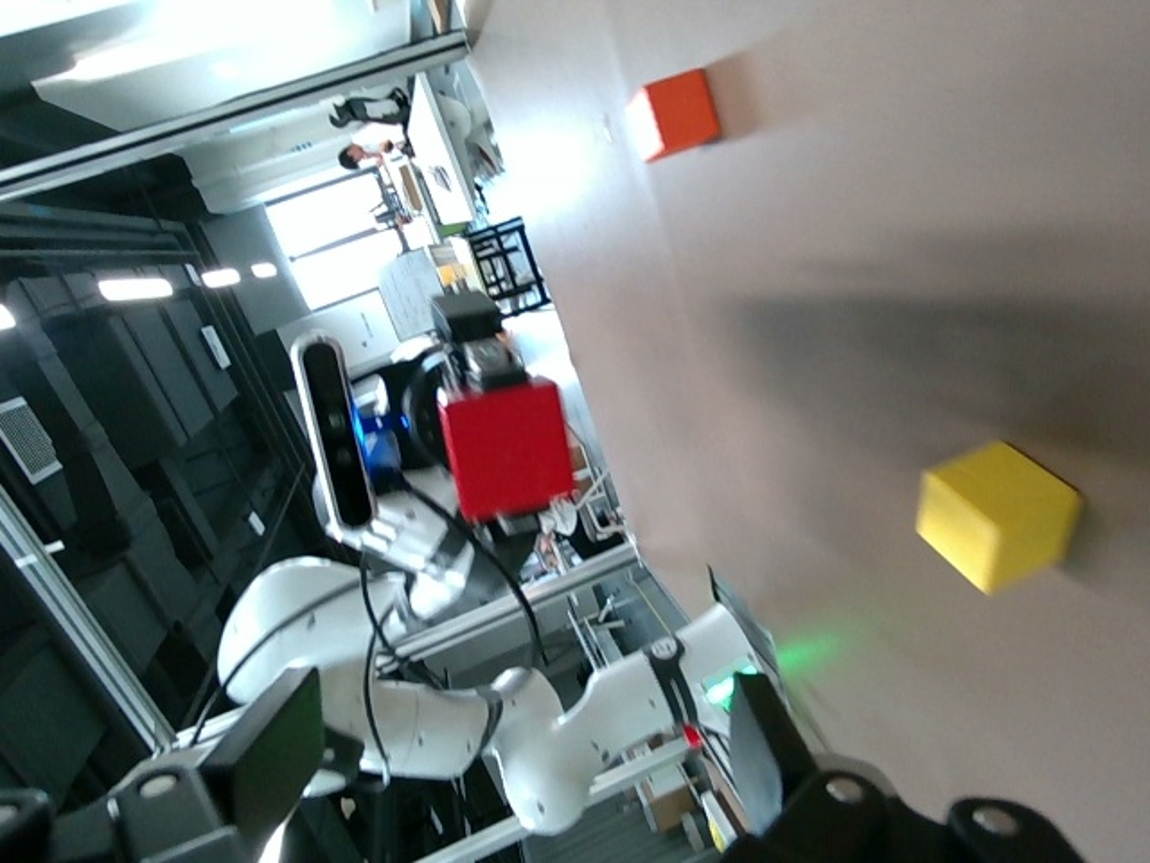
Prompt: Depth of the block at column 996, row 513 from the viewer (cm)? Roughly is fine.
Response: Approx. 33 cm

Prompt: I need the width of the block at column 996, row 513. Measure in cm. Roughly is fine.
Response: Approx. 7 cm

